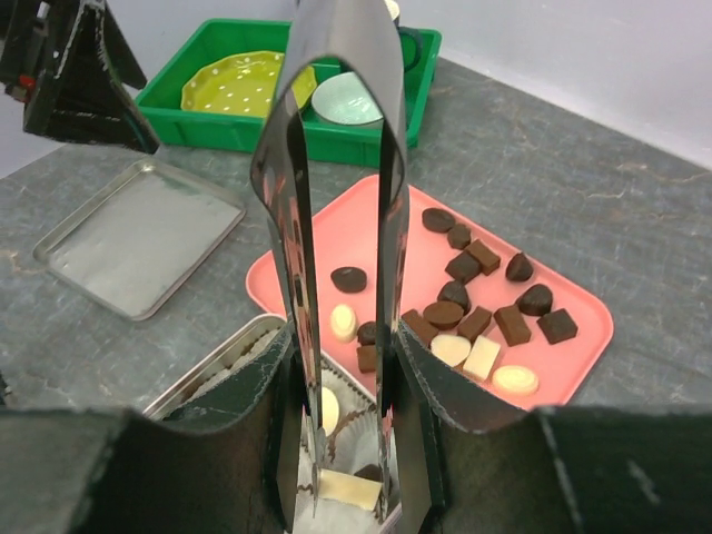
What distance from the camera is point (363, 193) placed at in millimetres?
514

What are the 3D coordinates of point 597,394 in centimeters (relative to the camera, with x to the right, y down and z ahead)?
(20.7, 10.8, 36.6)

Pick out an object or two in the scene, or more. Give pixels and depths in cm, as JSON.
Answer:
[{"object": "cream-white block", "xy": [352, 490], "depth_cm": 24.7}]

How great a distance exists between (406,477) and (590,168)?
0.538 m

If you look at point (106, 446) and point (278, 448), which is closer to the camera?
point (106, 446)

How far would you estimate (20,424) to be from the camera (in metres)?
0.033

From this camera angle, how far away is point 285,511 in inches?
3.34

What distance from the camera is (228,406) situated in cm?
7.8

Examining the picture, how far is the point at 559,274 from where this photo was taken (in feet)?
1.383

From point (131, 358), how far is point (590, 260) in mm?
467

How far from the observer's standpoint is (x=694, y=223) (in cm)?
46.6

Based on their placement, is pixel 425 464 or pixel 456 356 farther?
pixel 456 356

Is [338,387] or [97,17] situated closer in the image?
[97,17]

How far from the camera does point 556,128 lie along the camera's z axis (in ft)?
1.866

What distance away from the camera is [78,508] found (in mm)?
29

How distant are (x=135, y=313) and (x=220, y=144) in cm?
24.9

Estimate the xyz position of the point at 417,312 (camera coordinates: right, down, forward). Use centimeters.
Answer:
(6.1, 4.3, 42.0)

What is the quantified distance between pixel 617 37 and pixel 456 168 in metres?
0.252
